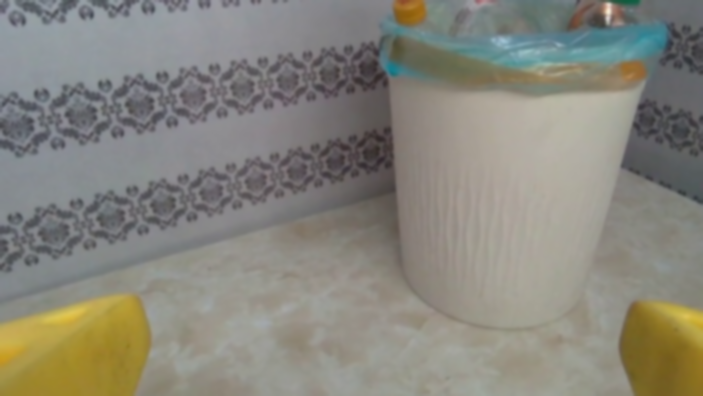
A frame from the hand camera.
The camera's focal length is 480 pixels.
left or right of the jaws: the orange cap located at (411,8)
Right, no doubt.
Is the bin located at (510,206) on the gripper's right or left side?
The bin located at (510,206)? right.
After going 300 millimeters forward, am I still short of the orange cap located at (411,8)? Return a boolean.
True
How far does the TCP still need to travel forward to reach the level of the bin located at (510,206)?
290 millimeters along the approach axis.
